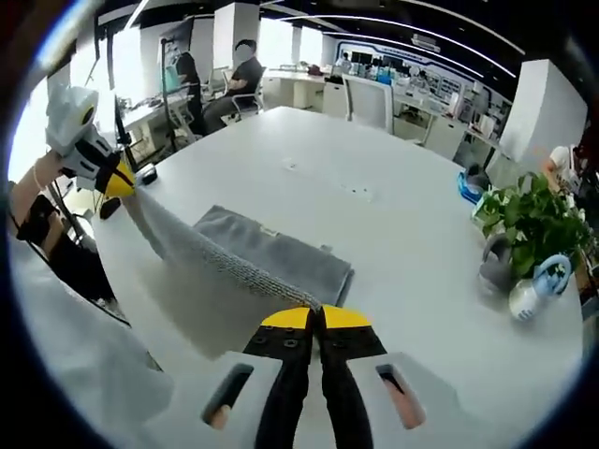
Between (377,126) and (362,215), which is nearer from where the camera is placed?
(362,215)

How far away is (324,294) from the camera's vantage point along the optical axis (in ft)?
1.031

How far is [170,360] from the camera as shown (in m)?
0.195

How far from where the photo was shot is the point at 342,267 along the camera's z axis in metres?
0.351

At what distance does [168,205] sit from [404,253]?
0.595 meters

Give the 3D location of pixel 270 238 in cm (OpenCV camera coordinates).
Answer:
(-7.7, 3.9, 38.6)

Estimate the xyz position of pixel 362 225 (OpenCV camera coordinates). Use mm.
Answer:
(120, 17, 438)

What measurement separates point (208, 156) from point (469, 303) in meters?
0.878

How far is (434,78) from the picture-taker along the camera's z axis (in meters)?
4.044

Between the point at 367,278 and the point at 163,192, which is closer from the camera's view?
the point at 367,278

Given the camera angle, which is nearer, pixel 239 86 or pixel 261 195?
pixel 261 195

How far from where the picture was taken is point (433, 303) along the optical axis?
0.306 meters

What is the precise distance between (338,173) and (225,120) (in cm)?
201.8

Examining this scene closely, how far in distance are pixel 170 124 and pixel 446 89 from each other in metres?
6.946

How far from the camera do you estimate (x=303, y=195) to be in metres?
0.495

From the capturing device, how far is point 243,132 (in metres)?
0.772

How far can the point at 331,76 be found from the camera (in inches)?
94.39
